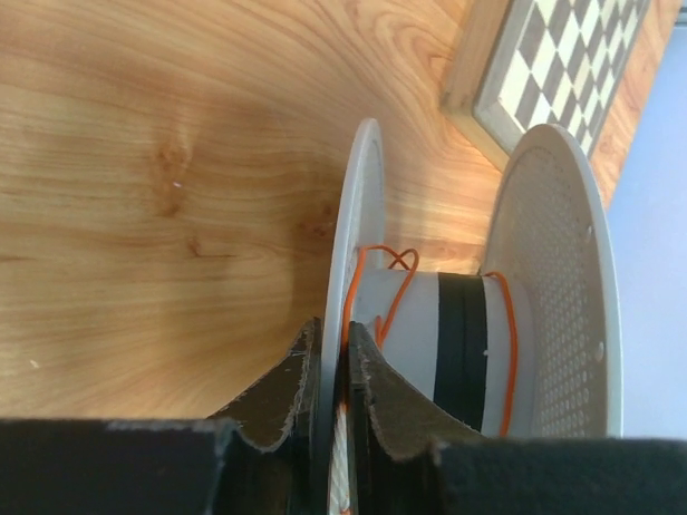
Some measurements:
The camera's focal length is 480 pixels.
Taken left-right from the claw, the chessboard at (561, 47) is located 16cm to the right.
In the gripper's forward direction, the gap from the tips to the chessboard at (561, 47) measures 26cm.
